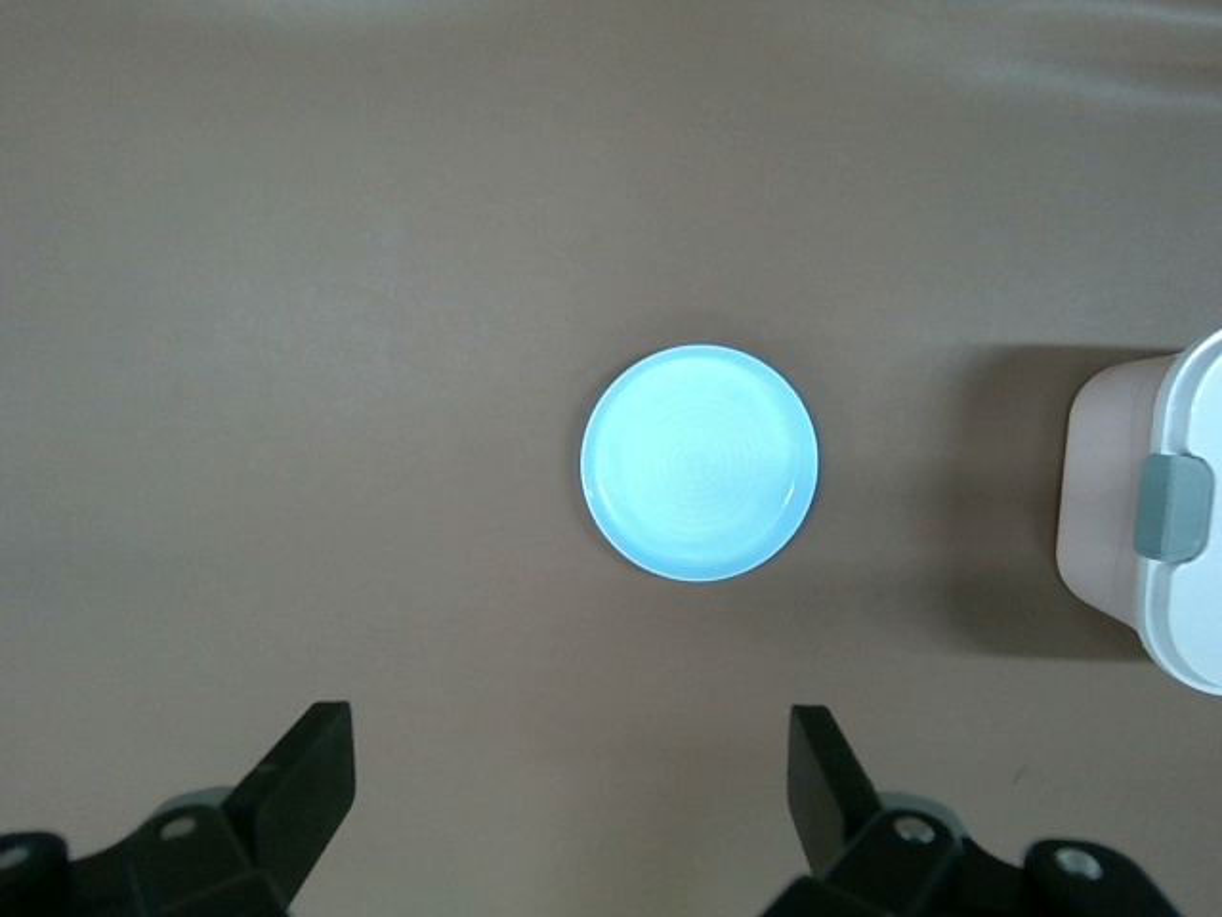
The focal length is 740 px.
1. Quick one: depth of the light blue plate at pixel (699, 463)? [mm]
594 millimetres.
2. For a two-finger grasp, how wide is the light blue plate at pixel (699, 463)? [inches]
7.4 inches.
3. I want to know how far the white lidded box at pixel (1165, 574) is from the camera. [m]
0.456 metres.
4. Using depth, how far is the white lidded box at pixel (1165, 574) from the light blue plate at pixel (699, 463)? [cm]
31.5 centimetres.
